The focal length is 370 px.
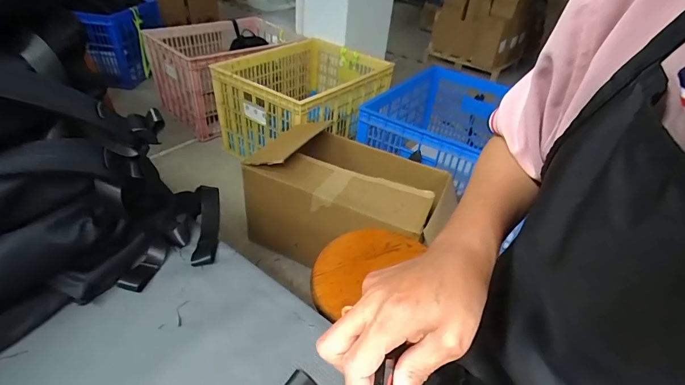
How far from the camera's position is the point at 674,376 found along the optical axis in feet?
0.474

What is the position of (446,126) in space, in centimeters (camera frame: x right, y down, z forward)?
(69.9, -44.6, 247.3)

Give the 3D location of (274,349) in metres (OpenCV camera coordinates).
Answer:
(-0.075, 0.173, 0.403)

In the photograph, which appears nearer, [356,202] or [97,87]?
[97,87]

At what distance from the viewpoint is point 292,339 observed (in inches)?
16.27

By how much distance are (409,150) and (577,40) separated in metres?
1.464

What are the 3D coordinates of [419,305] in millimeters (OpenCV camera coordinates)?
(45, 66, 213)

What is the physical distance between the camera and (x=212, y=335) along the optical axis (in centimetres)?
41.2

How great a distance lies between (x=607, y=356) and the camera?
18.1 centimetres

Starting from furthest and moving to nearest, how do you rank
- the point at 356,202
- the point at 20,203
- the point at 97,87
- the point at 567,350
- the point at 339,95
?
1. the point at 339,95
2. the point at 356,202
3. the point at 97,87
4. the point at 20,203
5. the point at 567,350

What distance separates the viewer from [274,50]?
242.0 centimetres

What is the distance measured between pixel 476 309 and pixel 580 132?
0.414 feet

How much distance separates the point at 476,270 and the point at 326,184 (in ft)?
3.694

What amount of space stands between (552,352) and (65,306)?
492 millimetres

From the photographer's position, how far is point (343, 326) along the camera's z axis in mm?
227

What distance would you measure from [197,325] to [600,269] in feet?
1.301

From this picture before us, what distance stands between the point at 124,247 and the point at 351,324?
1.187 feet

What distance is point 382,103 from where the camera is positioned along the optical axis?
1812 mm

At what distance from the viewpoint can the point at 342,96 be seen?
192.2 cm

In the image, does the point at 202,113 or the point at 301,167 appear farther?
the point at 202,113

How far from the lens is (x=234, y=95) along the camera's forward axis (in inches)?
83.42

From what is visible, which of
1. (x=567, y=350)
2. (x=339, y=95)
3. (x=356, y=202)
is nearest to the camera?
(x=567, y=350)

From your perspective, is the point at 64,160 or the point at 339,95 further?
the point at 339,95
